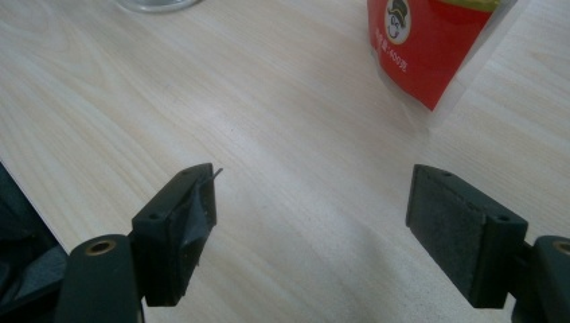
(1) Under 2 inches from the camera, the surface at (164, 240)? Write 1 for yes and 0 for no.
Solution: 0
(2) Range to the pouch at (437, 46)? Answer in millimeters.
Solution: Roughly 121 millimeters from the viewpoint.
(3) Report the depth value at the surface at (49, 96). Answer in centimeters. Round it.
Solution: Somewhere near 17 centimeters.
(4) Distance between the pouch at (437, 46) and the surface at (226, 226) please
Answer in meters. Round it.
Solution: Best guess: 0.12 meters.
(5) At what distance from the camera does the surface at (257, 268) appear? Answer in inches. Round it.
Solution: The camera is 5 inches from the surface at (257, 268).
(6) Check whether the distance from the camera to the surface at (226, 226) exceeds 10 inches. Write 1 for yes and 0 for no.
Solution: 0
